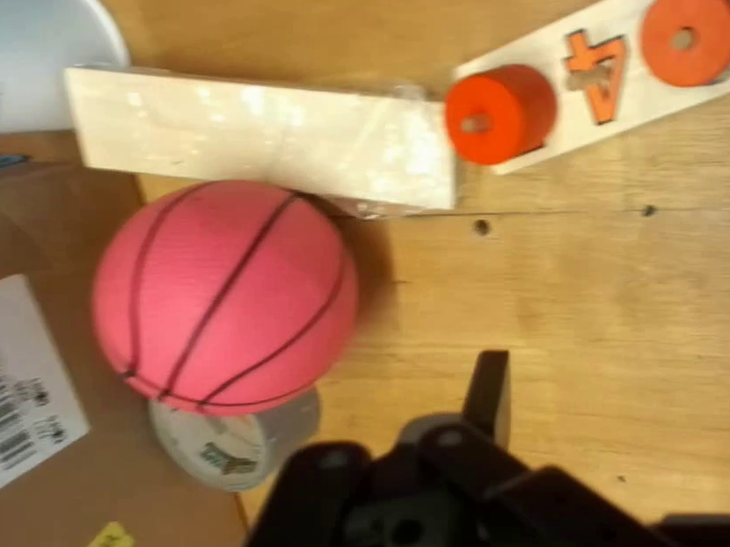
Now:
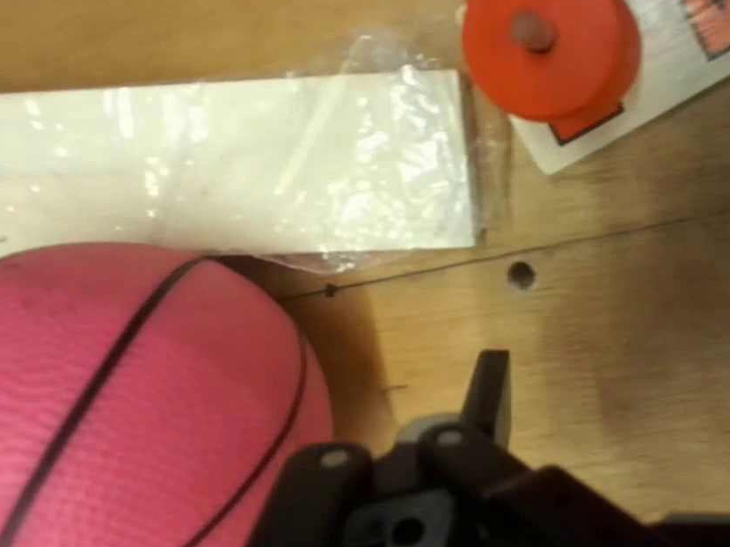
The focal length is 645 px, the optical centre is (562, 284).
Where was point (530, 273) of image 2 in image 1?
[487, 228]
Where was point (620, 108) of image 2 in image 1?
[543, 144]
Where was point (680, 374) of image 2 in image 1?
[571, 302]
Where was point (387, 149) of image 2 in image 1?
[406, 147]
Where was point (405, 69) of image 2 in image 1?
[419, 108]
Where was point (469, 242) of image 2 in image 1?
[450, 206]
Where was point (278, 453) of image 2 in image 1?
[329, 312]
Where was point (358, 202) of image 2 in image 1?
[387, 175]
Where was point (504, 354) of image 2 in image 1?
on the gripper
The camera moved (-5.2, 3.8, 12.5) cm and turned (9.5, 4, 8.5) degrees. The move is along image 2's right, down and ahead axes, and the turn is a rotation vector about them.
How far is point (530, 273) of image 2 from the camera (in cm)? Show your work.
Match in image 1: (487, 228)
Lens distortion: small
Without the rotation = (487, 228) rotated by (-9.5, -4, -8.5) degrees = (441, 350)
Shift in x = 441 − 530 = -89 px
Pixels from centre = 441 − 562 = -121 px
Depth = (focal length × move right − pixels from centre × move ahead) ÷ shift = (645 × (-5.2) − (-121) × 12.5) ÷ (-89) = (-3354 − (-1512.5)) ÷ (-89) = -1841.5 ÷ (-89) = 20.7 cm
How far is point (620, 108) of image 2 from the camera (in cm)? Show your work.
Match in image 1: (543, 144)
Lens distortion: small
Without the rotation = (543, 144) rotated by (-9.5, -4, -8.5) degrees = (486, 260)
Shift in y = 260 − 108 = 152 px
Pixels from centre = 260 − 284 = -24 px
Depth = (focal length × move down − pixels from centre × move ahead) ÷ shift = (645 × 3.8 − (-24) × 12.5) ÷ 152 = (2451 − (-300)) ÷ 152 = 2751 ÷ 152 = 18.1 cm
